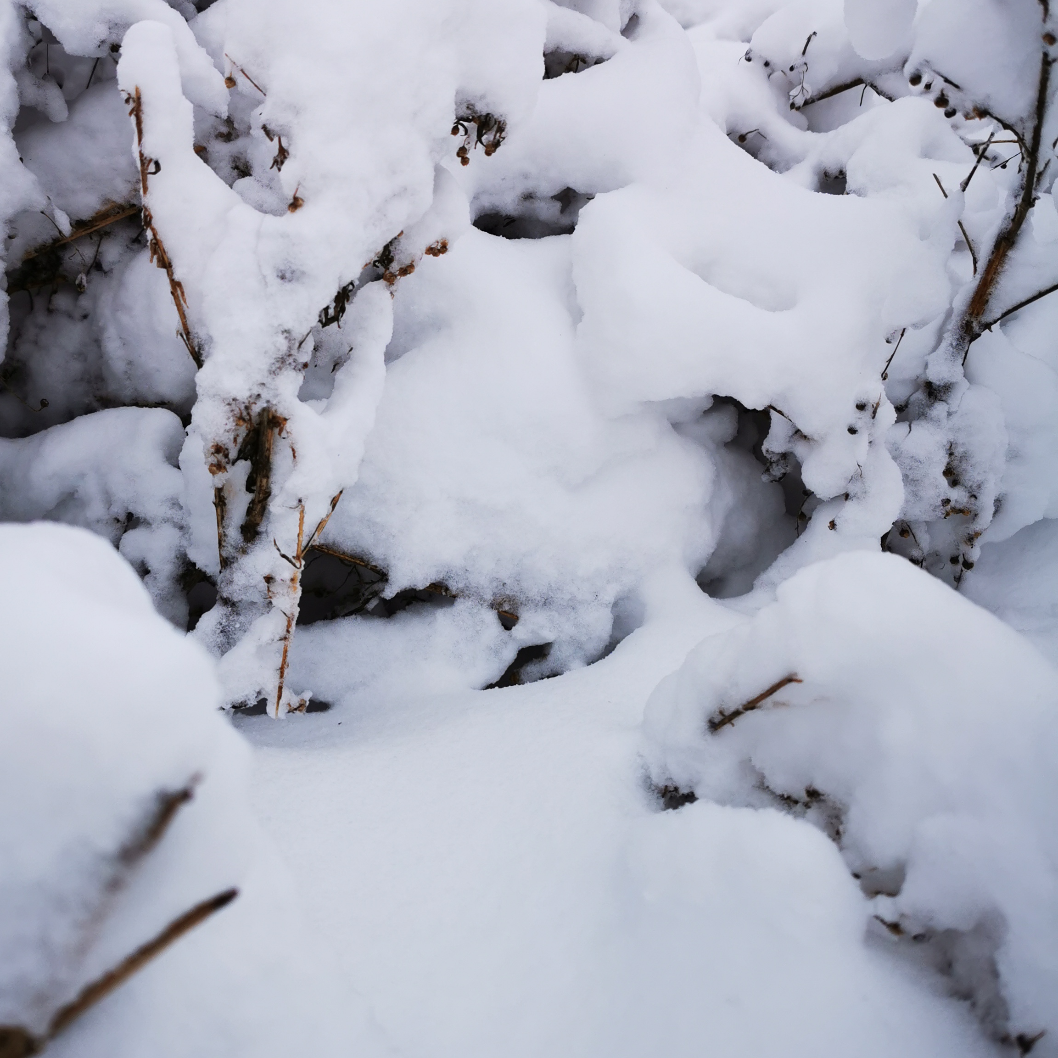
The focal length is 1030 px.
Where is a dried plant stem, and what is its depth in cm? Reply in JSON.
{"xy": [156, 240], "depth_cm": 54.3}
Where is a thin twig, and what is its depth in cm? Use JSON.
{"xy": [32, 1045], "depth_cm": 29.9}
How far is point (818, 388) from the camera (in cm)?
68.9
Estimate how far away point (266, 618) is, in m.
0.551
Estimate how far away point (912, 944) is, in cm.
41.9
